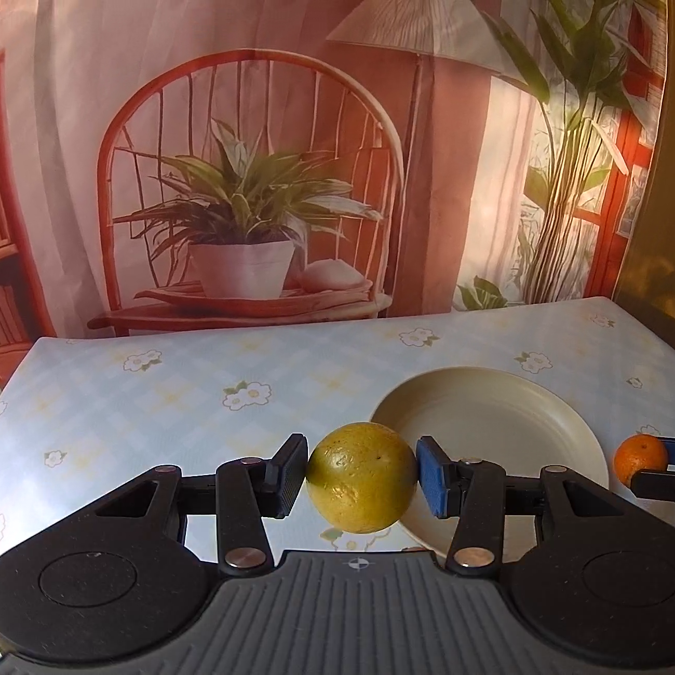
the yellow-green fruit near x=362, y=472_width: 4.0 centimeters
